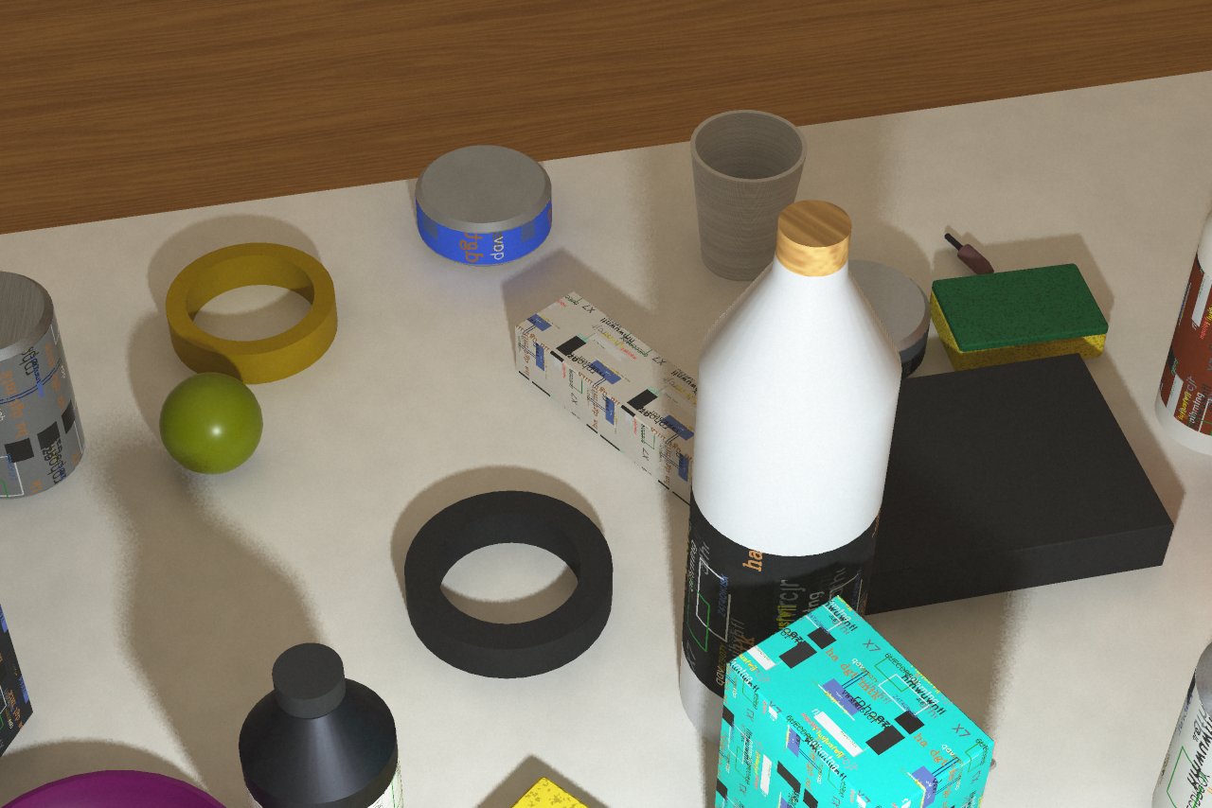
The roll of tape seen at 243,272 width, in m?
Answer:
0.098 metres
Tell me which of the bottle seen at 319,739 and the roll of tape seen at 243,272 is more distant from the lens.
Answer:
the roll of tape
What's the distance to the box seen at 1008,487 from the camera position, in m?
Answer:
1.127 metres
